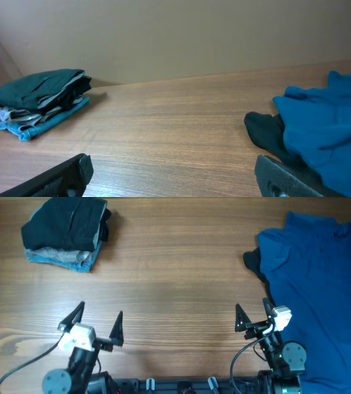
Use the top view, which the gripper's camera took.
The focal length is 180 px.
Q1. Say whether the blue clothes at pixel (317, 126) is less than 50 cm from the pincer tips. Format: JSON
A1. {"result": true}

